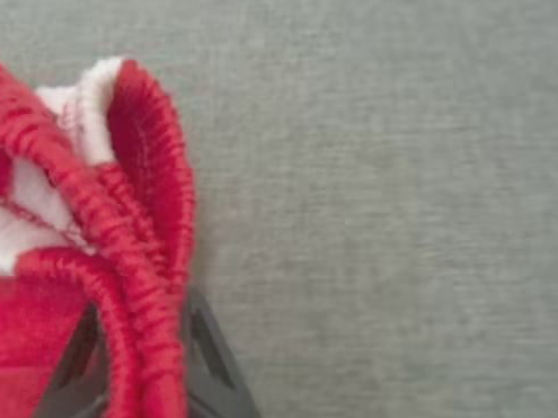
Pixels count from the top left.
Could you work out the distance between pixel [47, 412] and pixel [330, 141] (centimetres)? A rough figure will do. approximately 9 cm
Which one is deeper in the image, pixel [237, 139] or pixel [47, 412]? pixel [237, 139]
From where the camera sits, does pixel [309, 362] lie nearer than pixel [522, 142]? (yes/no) yes
